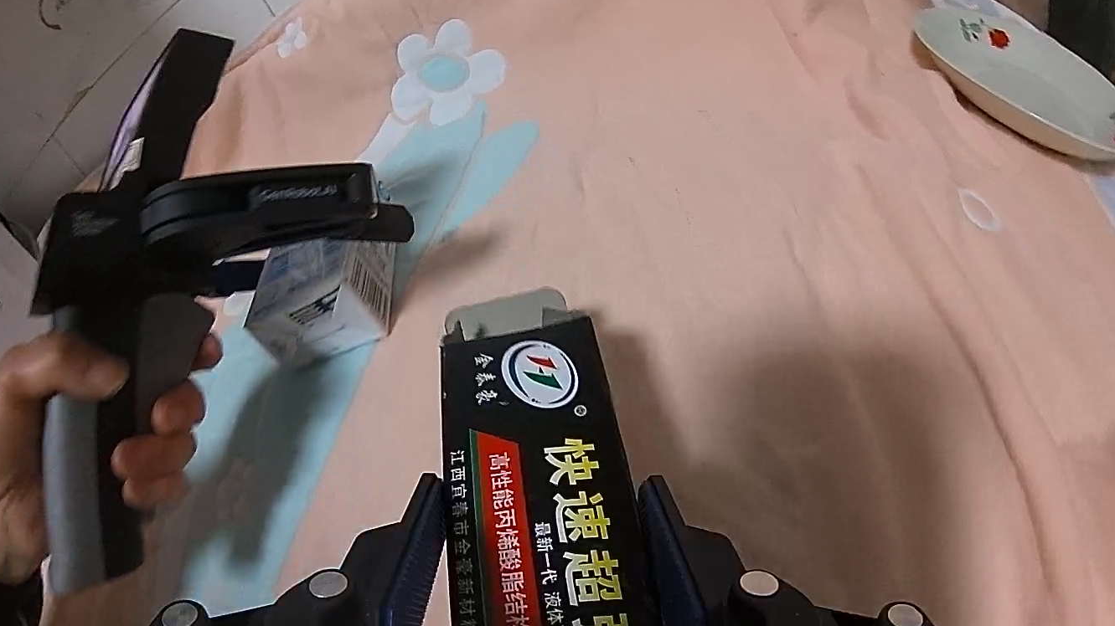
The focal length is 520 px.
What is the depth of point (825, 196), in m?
0.194
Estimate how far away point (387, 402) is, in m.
0.216
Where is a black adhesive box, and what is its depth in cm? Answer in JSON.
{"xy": [555, 618], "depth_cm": 9.1}
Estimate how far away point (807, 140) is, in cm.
21.7
